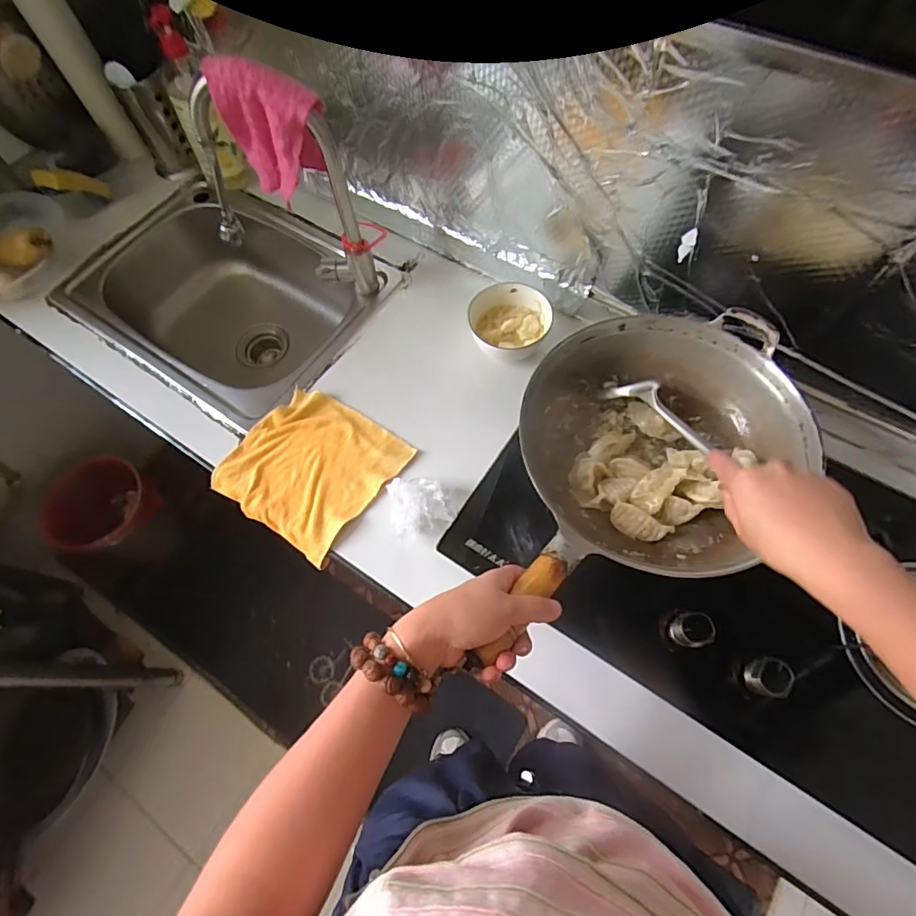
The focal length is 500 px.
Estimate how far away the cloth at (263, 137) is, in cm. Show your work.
Opposite edges: (204, 57), (289, 202)
Real size: about 21.4 cm
Size in pixels = sqrt((289 - 204)^2 + (202 - 57)^2) = 168 px
Depth = focal length * real size / size in pixels = 500 * 21.4 / 168 = 63.7 cm
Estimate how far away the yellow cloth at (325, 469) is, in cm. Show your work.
Opposite edges: (355, 409), (259, 523)
Real size: about 22.0 cm
Size in pixels = sqrt((355 - 259)^2 + (523 - 409)^2) = 149 px
Depth = focal length * real size / size in pixels = 500 * 22.0 / 149 = 73.8 cm
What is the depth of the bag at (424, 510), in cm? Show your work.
Opposite edges: (389, 512), (455, 512)
Real size: about 9.0 cm
Size in pixels = 455 - 389 = 66 px
Depth = focal length * real size / size in pixels = 500 * 9.0 / 66 = 68.2 cm
